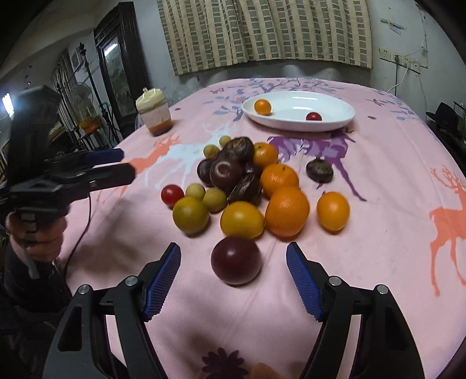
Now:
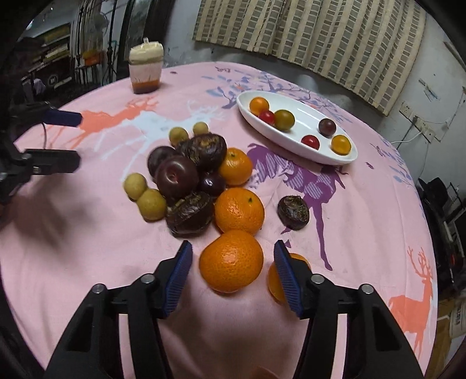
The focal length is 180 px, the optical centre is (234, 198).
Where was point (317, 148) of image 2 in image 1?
[320, 119]
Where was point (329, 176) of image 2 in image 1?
[339, 138]
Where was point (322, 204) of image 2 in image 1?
[341, 159]
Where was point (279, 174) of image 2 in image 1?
[299, 150]
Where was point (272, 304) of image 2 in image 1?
[327, 236]
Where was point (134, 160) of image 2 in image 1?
[184, 180]
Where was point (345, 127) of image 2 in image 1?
[339, 96]
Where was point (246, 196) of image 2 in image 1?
[280, 167]
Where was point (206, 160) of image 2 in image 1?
[242, 155]
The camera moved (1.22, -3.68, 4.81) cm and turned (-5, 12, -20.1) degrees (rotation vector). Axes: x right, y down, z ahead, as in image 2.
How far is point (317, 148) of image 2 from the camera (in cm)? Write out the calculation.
Match in image 1: (320, 119)
Lens distortion: too large to triangulate
Estimated depth: about 24.8 cm
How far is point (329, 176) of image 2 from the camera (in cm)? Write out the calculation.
Match in image 1: (339, 138)
Lens distortion: too large to triangulate
Estimated depth: about 24.9 cm
